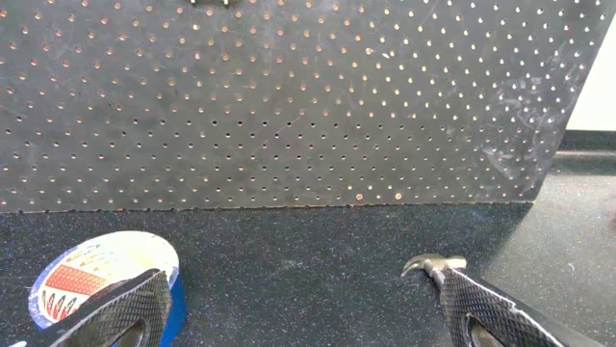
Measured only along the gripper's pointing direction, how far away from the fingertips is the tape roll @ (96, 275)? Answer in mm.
109mm.
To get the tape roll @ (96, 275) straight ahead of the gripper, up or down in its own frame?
Down.
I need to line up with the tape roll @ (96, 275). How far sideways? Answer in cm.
Left: 17.2cm.
